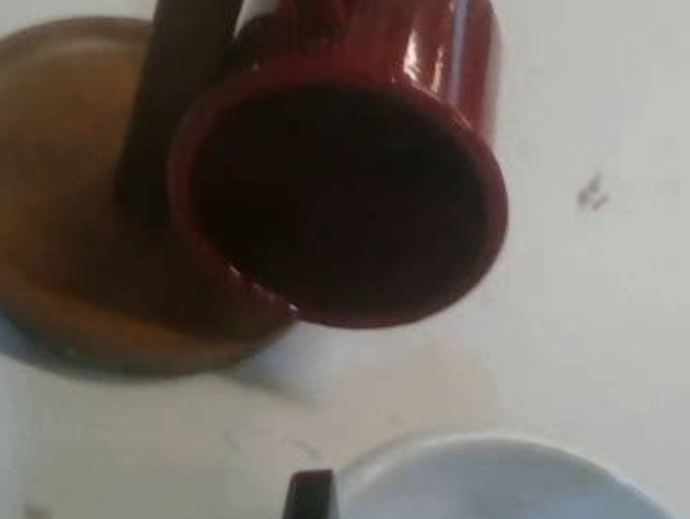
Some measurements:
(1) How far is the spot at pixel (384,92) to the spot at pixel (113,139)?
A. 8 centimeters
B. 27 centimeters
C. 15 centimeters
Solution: C
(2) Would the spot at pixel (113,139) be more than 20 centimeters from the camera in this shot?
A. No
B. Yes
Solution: B
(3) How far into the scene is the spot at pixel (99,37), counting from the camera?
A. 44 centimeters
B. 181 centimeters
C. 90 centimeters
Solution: A
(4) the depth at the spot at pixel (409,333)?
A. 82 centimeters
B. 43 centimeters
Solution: B
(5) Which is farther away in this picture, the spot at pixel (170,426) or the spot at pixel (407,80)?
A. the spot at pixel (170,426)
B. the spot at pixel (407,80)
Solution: A
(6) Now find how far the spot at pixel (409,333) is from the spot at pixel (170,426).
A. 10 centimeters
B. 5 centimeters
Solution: A
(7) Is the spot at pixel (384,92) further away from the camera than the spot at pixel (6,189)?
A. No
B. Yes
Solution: A
